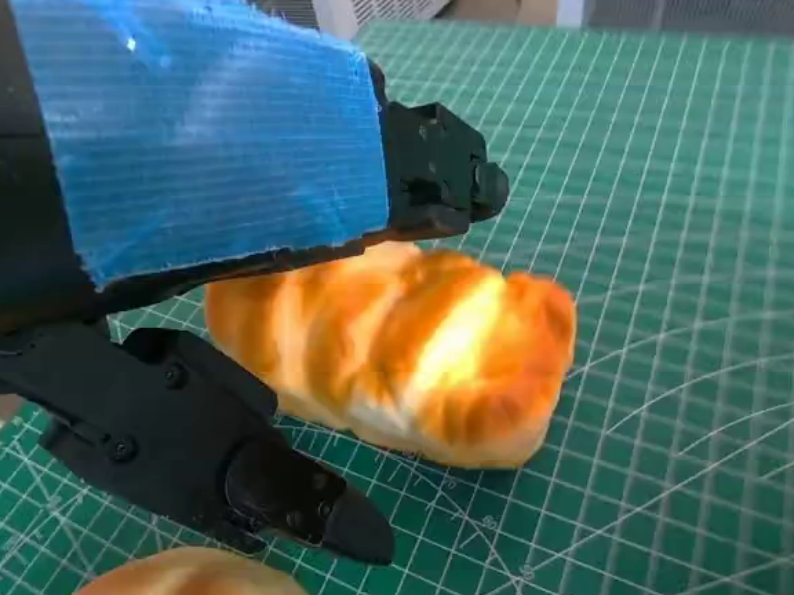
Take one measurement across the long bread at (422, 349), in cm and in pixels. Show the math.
Real size: about 10.7 cm
Edge pixels: (206, 290), (561, 388)
Size in the image = sqrt((561 - 206)^2 + (388 - 290)^2) = 368 px
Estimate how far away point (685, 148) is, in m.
0.22
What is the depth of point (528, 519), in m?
0.15
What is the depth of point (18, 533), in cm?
17.2
